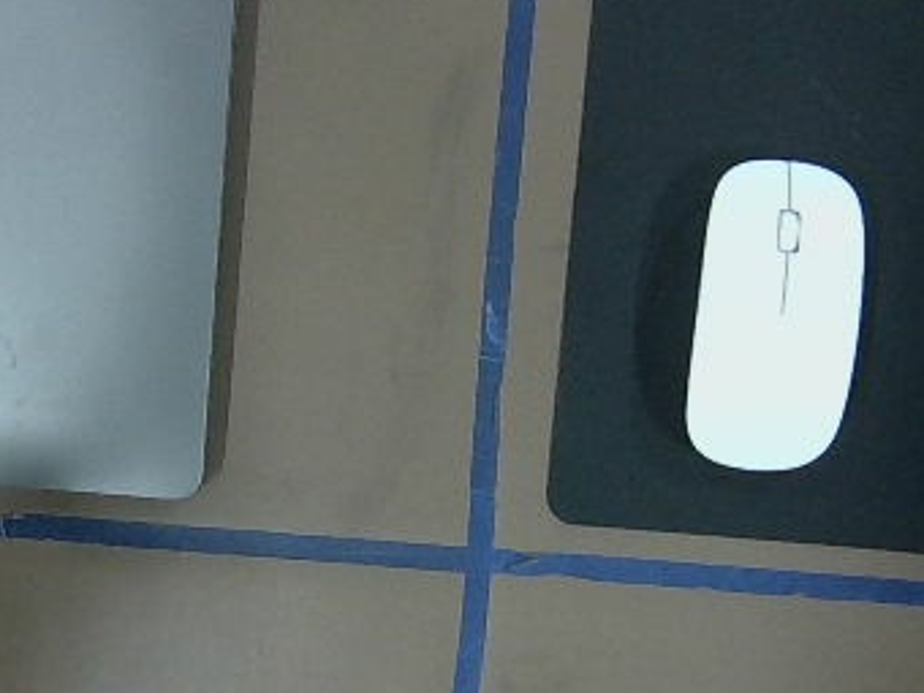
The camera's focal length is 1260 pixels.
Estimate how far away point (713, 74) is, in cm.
46.7
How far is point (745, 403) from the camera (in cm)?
45.8
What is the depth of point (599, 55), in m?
0.466
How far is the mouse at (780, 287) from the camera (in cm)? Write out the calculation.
True size: about 11.3 cm
Edges: (759, 472), (795, 162)
Apparent size = sqrt((795 - 759)^2 + (472 - 162)^2) = 312 px
Distance from the camera = focal length * true size / apparent size = 1260 * 11.3 / 312 = 45.6 cm
